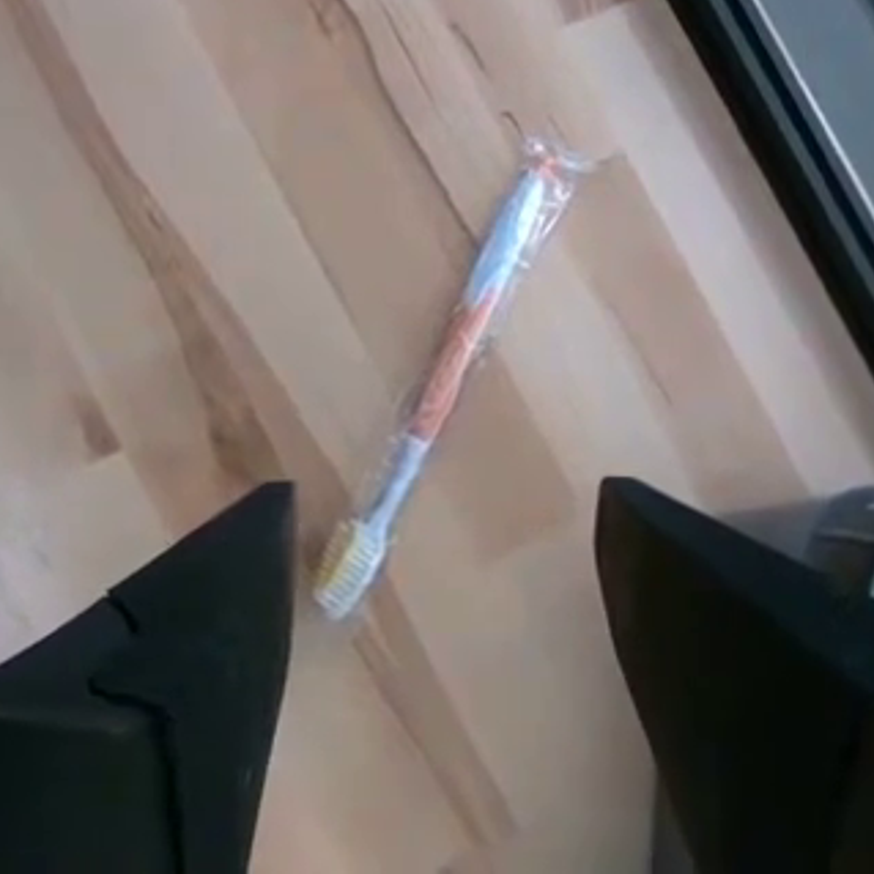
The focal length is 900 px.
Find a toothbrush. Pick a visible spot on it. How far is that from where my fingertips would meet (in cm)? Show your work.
Where the fingertips would meet: at (469, 526), depth ≈ 10.9 cm
Toothbrush: at (541, 193), depth ≈ 32.8 cm
Ahead = object depth - fingertip depth = 32.8 - 10.9 = 21.9 cm
Right of the fingertips ≈ 4.8 cm
Down from the fingertips ≈ -8.5 cm
Total distance = √(ahead² + right² + down²) = √(21.9² + 4.8² + (-8.5)²) = 24.0 cm
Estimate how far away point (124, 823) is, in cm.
5.3
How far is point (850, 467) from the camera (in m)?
0.35
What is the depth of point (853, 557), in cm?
29.5
